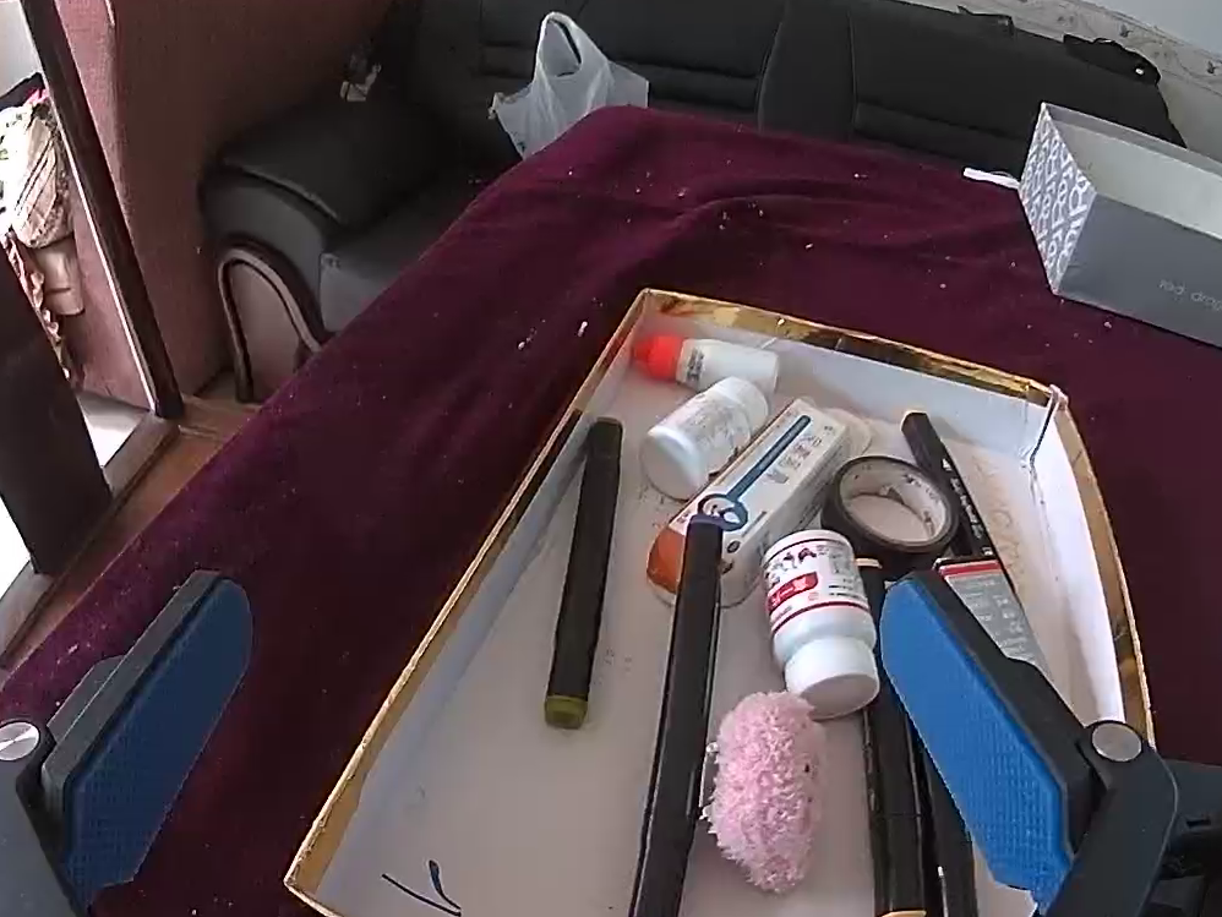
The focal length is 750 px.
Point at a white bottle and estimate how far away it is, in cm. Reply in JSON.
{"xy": [714, 425], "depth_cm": 29.7}
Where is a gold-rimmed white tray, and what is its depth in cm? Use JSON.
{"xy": [476, 834], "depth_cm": 18.4}
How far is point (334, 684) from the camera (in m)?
0.220
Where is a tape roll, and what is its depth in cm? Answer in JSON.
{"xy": [918, 497], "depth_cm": 30.0}
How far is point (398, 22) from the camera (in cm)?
159.0
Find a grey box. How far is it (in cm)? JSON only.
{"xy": [1156, 232], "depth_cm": 42.2}
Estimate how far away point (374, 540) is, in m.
0.269
